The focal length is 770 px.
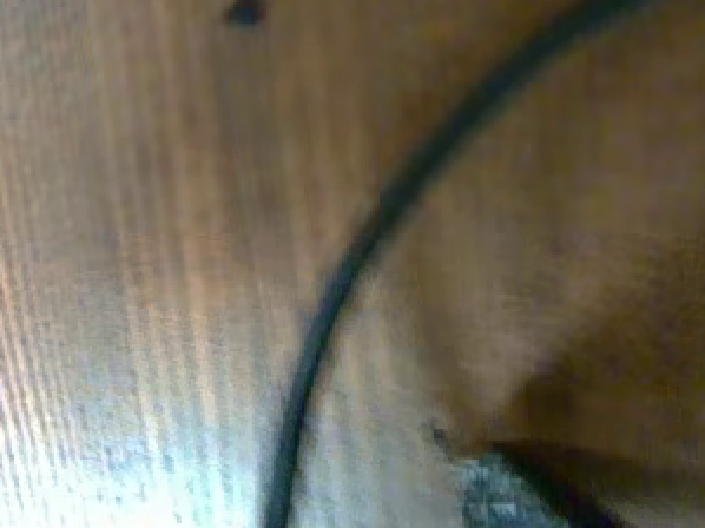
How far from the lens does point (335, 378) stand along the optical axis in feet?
0.347

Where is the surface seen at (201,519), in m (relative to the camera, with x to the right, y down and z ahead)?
(-0.023, 0.039, 0.117)

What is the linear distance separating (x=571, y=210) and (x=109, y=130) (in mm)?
60

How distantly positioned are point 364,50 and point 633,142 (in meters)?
0.032

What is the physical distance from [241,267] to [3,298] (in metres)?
0.040

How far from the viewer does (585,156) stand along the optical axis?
0.091m

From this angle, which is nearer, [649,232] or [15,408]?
[649,232]

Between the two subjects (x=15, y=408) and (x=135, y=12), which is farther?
(x=15, y=408)

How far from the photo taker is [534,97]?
3.53 inches

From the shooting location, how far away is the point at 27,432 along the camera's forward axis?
0.393 ft

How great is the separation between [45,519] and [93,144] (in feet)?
0.214

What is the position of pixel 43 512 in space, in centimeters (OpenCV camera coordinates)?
(-5.1, 4.2, 12.4)

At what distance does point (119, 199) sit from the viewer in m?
0.104

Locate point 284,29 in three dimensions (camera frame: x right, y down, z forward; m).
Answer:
(-0.008, -0.029, 0.092)

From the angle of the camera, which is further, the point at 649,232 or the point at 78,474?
the point at 78,474

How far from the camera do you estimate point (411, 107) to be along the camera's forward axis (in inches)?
3.64

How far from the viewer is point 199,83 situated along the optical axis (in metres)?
0.097

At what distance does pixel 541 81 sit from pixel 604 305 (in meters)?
0.027

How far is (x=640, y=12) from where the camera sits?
0.085 m

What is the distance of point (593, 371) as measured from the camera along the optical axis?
0.099 meters
